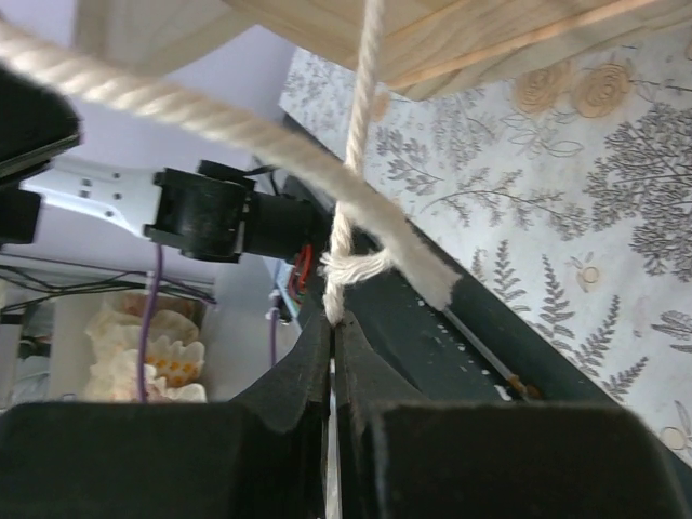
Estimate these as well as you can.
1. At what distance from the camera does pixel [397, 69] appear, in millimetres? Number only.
189
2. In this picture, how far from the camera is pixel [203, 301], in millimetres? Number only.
793
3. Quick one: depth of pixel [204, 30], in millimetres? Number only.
162
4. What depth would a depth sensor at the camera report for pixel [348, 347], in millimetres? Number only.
108
